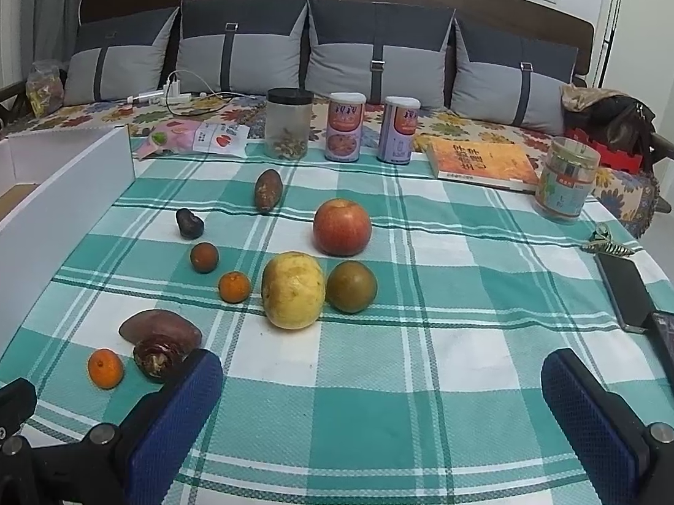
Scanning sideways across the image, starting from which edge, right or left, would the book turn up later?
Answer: Left.
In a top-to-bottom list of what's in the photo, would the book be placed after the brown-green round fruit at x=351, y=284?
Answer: No.
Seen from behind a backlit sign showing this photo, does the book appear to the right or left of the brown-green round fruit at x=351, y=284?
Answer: Left.
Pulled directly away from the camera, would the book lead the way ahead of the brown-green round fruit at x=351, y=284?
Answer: Yes.
